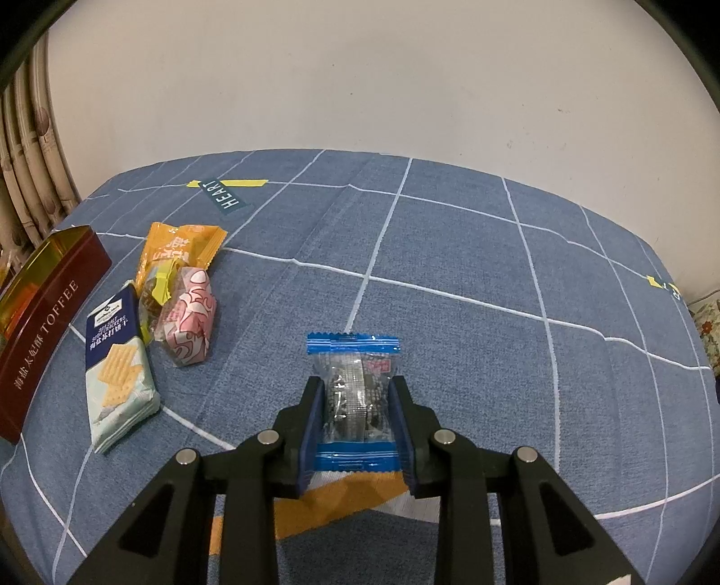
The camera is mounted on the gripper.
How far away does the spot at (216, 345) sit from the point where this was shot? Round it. 14 cm.
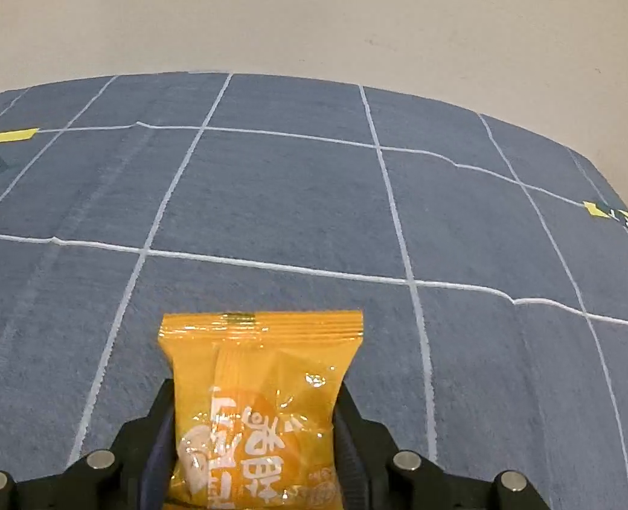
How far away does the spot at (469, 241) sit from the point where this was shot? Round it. 20 cm.
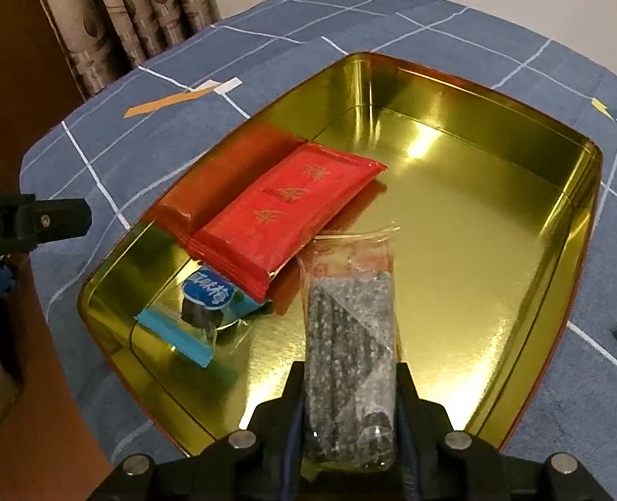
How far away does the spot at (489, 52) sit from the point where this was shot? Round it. 30 cm.
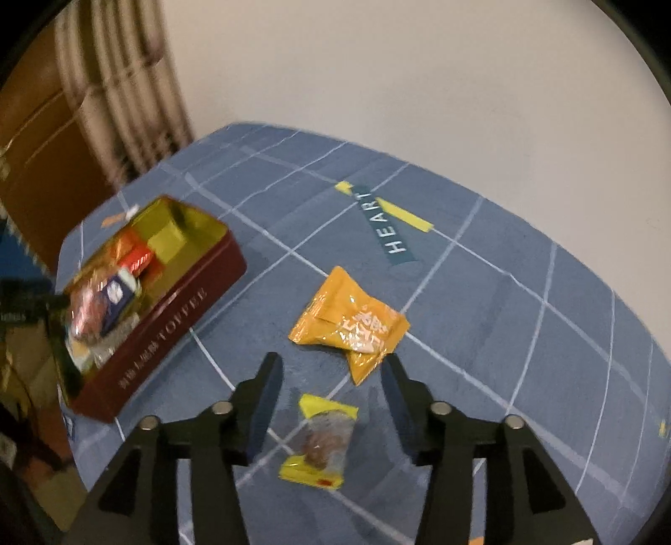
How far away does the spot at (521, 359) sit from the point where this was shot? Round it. 17 cm.
